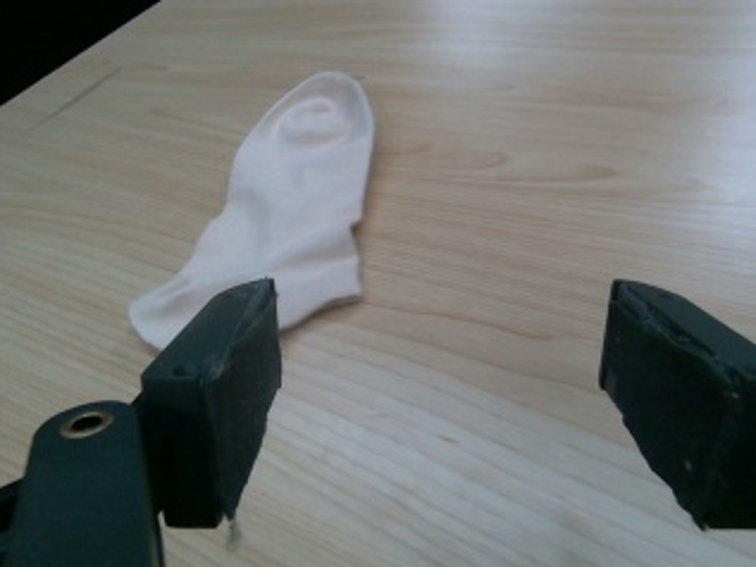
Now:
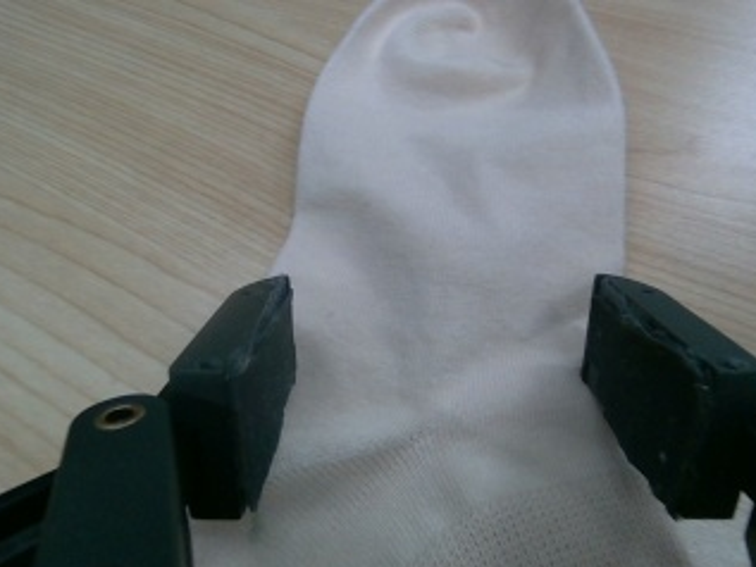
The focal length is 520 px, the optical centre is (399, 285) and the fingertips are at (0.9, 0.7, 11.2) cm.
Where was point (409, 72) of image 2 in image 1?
[290, 135]
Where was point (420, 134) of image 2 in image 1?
[290, 162]
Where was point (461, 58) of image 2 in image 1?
[317, 125]
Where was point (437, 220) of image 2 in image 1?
[286, 196]
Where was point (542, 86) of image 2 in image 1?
[354, 133]
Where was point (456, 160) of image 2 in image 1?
[304, 171]
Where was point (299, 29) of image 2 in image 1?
[240, 124]
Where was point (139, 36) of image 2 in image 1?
[159, 139]
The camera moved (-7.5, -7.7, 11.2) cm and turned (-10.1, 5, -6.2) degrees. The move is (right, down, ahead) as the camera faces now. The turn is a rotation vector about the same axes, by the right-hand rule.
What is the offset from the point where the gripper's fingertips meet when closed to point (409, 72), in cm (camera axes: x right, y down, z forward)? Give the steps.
In image 1: (290, 135)
Lens distortion: small
Corrected for the turn = (290, 135) rotated by (10.1, -5, 6.2) degrees = (256, 10)
Disparity in x = 256 − 409 = -153 px
Pixels from centre = 256 − 399 = -143 px
Depth = (focal length × move right − pixels from centre × move ahead) ÷ disparity = (520 × (-7.5) − (-143) × 11.2) ÷ (-153) = (-3900 − (-1601.6)) ÷ (-153) = -2298.4 ÷ (-153) = 15.0 cm
Right of the camera = (x − centre x) × depth ÷ focal length = (409 − 399) × 15.0 ÷ 520 = 0.3 cm
Down from the camera = (y − centre y) × depth ÷ focal length = (72 − 285) × 15.0 ÷ 520 = -6.1 cm
Offset = (right, down, depth) − fingertips = (0.3, -6.1, 15.0) − (0.9, 0.7, 11.2) = (-0.6, -6.8, 3.8) cm
Between the fingers? no
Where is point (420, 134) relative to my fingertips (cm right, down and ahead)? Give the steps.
In image 1: (290, 162)
Lens distortion: small
Corrected for the turn = (290, 162) rotated by (10.1, -5, 6.2) degrees = (254, 41)
Disparity in x = 254 − 420 = -166 px
Pixels from centre = 254 − 399 = -145 px
Depth = (focal length × move right − pixels from centre × move ahead) ÷ disparity = (520 × (-7.5) − (-145) × 11.2) ÷ (-166) = (-3900 − (-1624)) ÷ (-166) = -2276 ÷ (-166) = 13.7 cm
Right of the camera = (x − centre x) × depth ÷ focal length = (420 − 399) × 13.7 ÷ 520 = 0.6 cm
Down from the camera = (y − centre y) × depth ÷ focal length = (134 − 285) × 13.7 ÷ 520 = -4.0 cm
Offset = (right, down, depth) − fingertips = (0.6, -4.0, 13.7) − (0.9, 0.7, 11.2) = (-0.3, -4.7, 2.5) cm
Between the fingers? no
